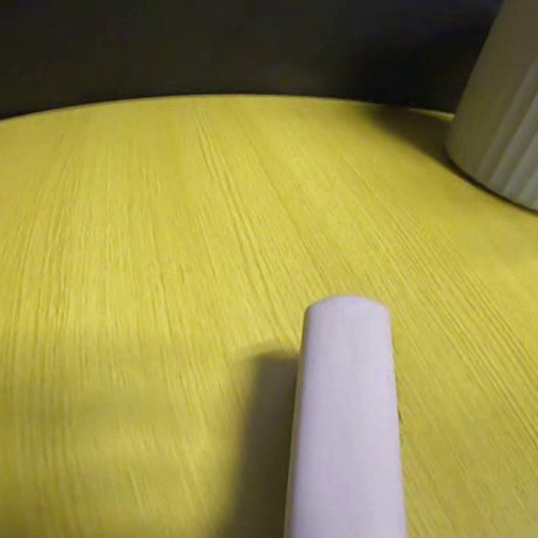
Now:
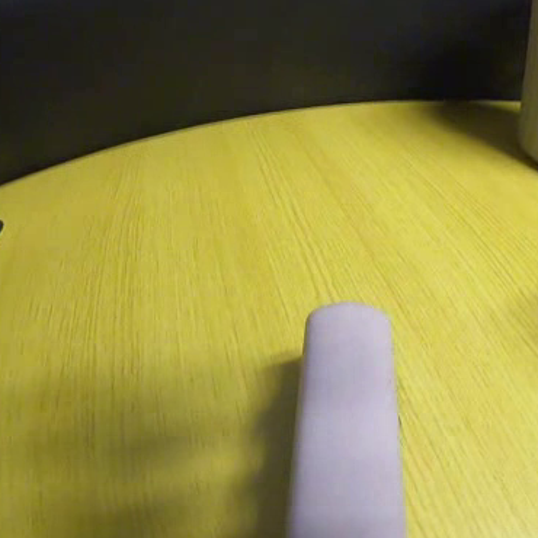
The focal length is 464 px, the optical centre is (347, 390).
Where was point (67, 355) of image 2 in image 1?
out of view
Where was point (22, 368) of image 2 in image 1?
out of view
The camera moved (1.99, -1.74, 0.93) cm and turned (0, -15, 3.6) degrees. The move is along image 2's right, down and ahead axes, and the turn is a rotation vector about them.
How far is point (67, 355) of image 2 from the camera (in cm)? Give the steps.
Match in image 1: out of view, so can't triangulate
Depth by eye ~ 19.3 cm
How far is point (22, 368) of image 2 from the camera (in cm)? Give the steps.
Match in image 1: out of view, so can't triangulate
Depth by eye ~ 18.9 cm
